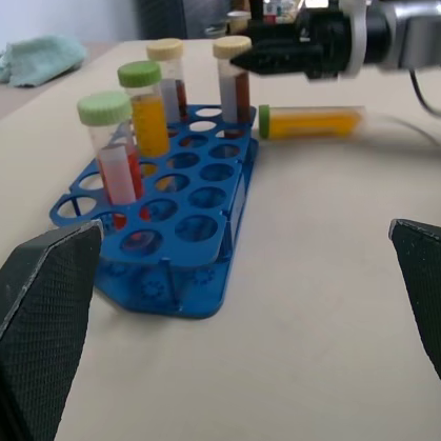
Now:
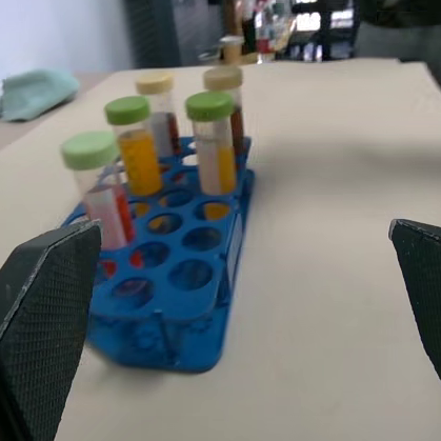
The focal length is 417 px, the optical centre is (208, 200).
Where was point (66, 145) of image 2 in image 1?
[82, 102]
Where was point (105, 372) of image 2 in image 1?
[114, 316]
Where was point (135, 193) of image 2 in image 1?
[144, 154]
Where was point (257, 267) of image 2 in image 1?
[258, 228]
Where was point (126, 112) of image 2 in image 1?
[138, 75]
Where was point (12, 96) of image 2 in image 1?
[20, 61]
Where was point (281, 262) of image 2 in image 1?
[281, 224]
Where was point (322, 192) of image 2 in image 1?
[323, 162]
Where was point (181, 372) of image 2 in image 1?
[184, 317]
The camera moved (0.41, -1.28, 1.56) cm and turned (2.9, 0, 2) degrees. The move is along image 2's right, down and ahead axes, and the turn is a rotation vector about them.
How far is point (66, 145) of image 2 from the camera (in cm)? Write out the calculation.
In image 1: (82, 102)
Lens distortion: small
With the camera's turn undone = (82, 102) rotated by (-2.9, 0, -2) degrees = (80, 128)
Shift in y = 128 - 145 = -17 px
Pixels from centre = 128 - 200 = -72 px
Depth = (focal length * move down - pixels from centre * move ahead) / shift = (417 * (-1.28) - (-72) * 1.56) / (-17) = (-533.76 - (-112.32)) / (-17) = -421.44 / (-17) = 24.8 cm
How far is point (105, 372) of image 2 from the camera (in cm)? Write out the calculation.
In image 1: (114, 316)
Lens distortion: small
With the camera's turn undone = (114, 316) rotated by (-2.9, 0, -2) degrees = (117, 342)
Shift in y = 342 - 372 = -30 px
Pixels from centre = 342 - 200 = 142 px
Depth = (focal length * move down - pixels from centre * move ahead) / shift = (417 * (-1.28) - 142 * 1.56) / (-30) = (-533.76 - 221.52) / (-30) = -755.28 / (-30) = 25.2 cm
